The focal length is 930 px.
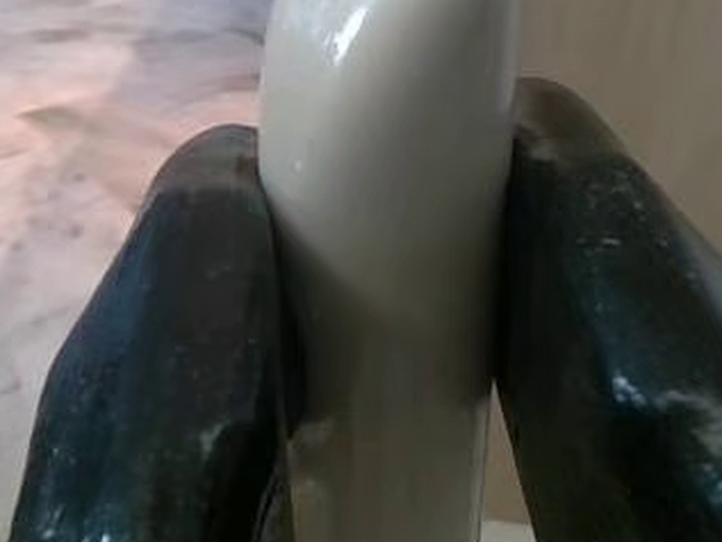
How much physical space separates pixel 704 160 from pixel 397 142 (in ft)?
2.698

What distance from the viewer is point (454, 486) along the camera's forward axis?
0.317ft

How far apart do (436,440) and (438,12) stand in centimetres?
4.1

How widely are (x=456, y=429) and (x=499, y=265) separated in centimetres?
1.9

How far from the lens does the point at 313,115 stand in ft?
0.231

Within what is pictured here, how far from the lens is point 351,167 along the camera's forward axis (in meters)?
0.069

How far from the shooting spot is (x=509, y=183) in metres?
0.075

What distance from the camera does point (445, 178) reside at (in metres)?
0.070

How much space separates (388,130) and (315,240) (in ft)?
0.038

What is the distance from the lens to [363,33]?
0.067 meters

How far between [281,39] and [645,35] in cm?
75.2

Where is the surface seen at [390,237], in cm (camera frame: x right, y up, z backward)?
(0.2, 0.3, -7.2)

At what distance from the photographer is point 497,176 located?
0.074 m

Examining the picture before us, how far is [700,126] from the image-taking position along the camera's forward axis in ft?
2.667

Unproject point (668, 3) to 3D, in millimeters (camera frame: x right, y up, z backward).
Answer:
(249, 218, -754)

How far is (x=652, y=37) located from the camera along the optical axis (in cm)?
77.0

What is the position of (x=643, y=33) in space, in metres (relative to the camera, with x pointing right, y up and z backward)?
(0.232, 0.197, -0.767)
